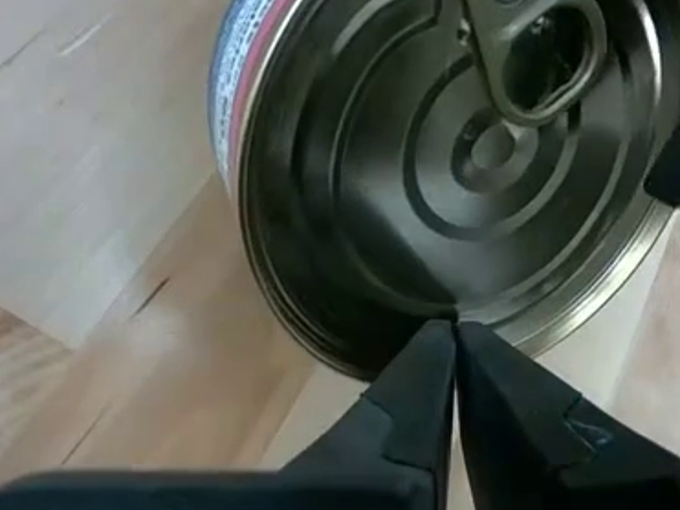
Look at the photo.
Ranking point (x=356, y=202) and point (x=649, y=384) by depth, the farther comes out as point (x=649, y=384).
From where the picture was taken, point (x=10, y=252) is about 0.114 meters away.
Point (x=530, y=167) appears at a camera distance of 0.106 meters.
Between point (x=103, y=189) and point (x=413, y=448), the more distant from the lens is point (x=103, y=189).
Between point (x=530, y=167) and point (x=649, y=384), the distance is 0.119 meters.
